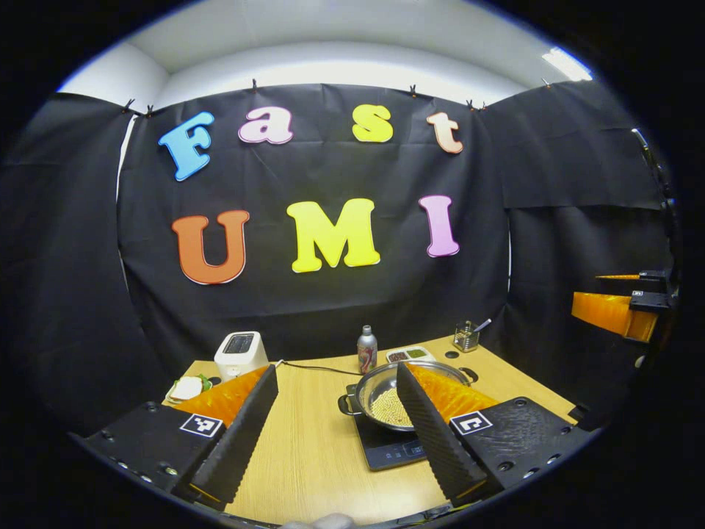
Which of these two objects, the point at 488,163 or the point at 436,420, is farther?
the point at 488,163

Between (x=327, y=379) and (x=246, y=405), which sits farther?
(x=327, y=379)

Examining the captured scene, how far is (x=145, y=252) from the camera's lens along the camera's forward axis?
2.158 feet

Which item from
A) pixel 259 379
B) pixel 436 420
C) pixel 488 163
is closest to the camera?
pixel 436 420

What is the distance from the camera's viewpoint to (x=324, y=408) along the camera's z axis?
0.500 meters

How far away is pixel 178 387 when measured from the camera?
1.531ft

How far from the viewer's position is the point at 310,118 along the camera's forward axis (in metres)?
0.788

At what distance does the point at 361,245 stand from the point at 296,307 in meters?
0.362

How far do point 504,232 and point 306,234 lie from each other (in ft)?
2.992

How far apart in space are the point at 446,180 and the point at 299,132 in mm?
675

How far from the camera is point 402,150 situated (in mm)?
905

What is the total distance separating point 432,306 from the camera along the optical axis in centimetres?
98.1

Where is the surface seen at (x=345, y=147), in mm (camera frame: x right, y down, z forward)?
(-22, -536, 839)

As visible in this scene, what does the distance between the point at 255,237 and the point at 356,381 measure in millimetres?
641

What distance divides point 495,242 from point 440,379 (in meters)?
1.065

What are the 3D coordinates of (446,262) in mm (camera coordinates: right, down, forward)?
(417, -10, 979)

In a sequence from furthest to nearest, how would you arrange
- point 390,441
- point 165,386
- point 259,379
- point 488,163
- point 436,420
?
point 488,163 > point 165,386 > point 390,441 > point 259,379 > point 436,420

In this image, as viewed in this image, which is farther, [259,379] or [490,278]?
[490,278]

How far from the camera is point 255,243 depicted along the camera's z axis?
78.4cm

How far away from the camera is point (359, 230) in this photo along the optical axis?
2.900 ft

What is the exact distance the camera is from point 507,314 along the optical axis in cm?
94.8

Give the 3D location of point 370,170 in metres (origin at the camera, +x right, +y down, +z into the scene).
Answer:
(0.076, -0.429, 0.879)

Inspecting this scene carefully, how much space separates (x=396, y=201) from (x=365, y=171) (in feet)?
0.616
